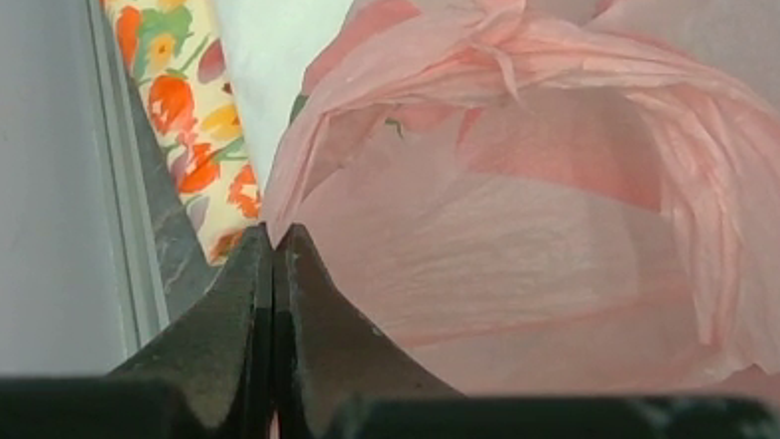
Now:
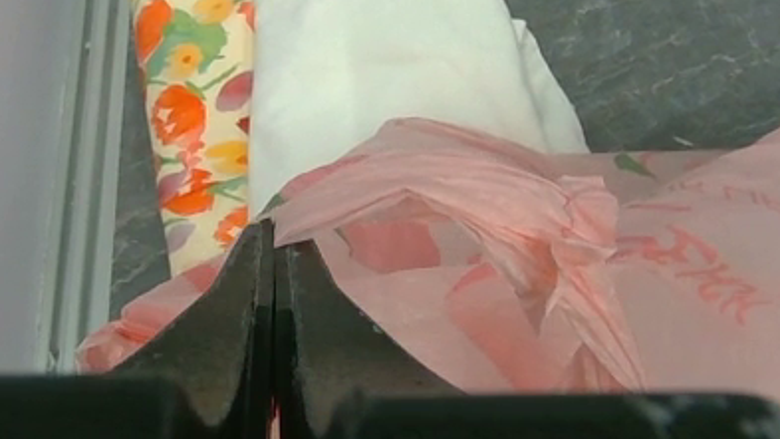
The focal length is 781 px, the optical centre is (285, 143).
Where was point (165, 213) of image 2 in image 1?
[183, 198]
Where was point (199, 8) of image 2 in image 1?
[163, 1]
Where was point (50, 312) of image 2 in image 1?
[130, 337]
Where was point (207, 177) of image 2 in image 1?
[208, 149]
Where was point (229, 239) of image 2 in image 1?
[242, 200]
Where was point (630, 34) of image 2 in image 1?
out of view
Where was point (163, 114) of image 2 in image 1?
[156, 107]
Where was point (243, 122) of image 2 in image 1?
[227, 85]
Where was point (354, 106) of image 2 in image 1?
[313, 23]
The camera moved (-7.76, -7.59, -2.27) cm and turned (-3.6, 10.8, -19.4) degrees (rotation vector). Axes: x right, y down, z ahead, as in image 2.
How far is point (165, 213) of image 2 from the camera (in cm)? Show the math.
Same point in image 1: (183, 198)
Lens distortion: small
With the camera's turn undone = (183, 198) rotated by (3.6, -10.8, 19.4) degrees = (26, 87)
Shift in x = 26 - 165 = -139 px
Pixels from centre = 26 - 285 = -259 px
Depth = (focal length · move right - pixels from centre · move ahead) / shift = (781 · (-7.76) - (-259) · (-2.27)) / (-139) = (-6060.56 - 587.93) / (-139) = -6648.49 / (-139) = 47.8 cm
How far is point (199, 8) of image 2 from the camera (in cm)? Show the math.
Same point in image 1: (163, 1)
Lens distortion: small
With the camera's turn undone = (163, 1) rotated by (3.6, -10.8, 19.4) degrees = (73, -117)
Shift in x = 73 - 199 = -126 px
Pixels from centre = 73 - 285 = -212 px
Depth = (focal length · move right - pixels from centre · move ahead) / shift = (781 · (-7.76) - (-212) · (-2.27)) / (-126) = (-6060.56 - 481.24) / (-126) = -6541.8 / (-126) = 51.9 cm
